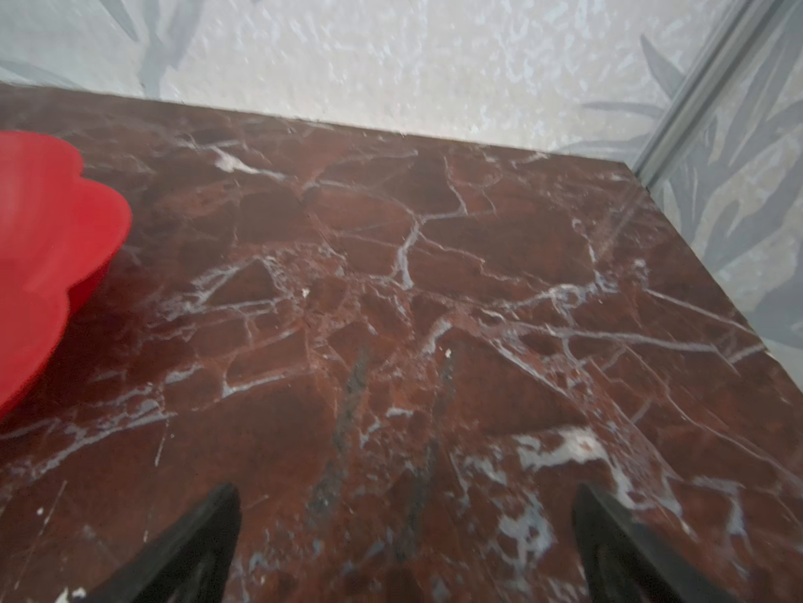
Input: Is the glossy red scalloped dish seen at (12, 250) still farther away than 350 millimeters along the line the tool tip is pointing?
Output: Nope
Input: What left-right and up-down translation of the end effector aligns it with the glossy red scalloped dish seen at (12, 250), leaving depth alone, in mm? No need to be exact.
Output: Left 241 millimeters / up 20 millimeters
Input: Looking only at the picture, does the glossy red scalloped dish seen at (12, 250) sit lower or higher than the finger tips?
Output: Higher
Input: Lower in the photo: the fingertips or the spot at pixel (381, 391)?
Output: The fingertips
